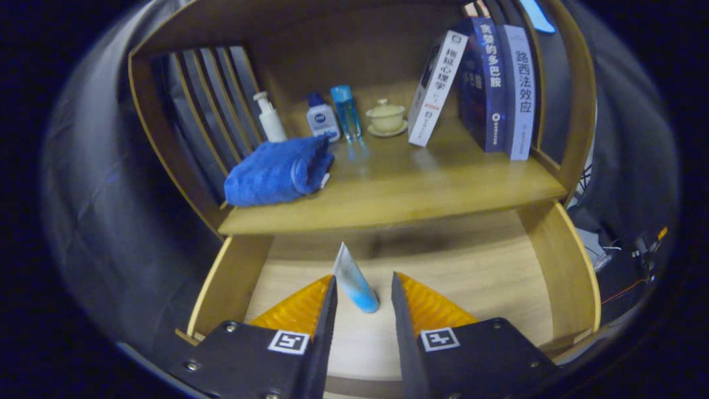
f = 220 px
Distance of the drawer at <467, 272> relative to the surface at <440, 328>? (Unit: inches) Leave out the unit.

10.3

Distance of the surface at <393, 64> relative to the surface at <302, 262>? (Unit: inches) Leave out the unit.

20.2

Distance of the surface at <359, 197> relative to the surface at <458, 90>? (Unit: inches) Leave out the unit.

14.0

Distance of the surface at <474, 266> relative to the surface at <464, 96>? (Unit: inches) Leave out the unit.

14.3

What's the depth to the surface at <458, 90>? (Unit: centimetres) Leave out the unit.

37.7

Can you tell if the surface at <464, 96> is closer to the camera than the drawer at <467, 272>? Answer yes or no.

no

